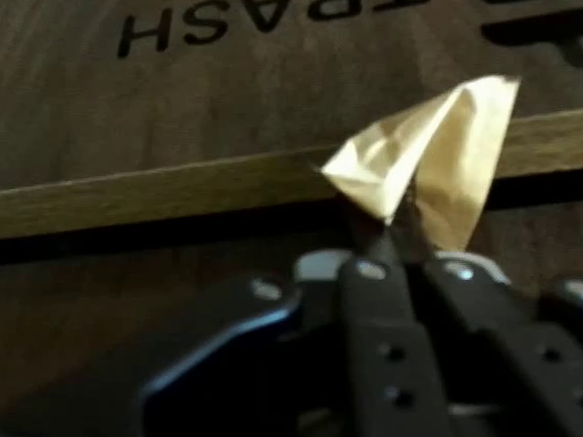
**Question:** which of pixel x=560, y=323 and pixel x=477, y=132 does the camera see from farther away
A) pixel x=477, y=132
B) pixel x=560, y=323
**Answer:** A) pixel x=477, y=132

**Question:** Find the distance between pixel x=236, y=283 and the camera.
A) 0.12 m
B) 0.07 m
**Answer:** A) 0.12 m

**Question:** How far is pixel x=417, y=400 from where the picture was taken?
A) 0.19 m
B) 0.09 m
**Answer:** B) 0.09 m

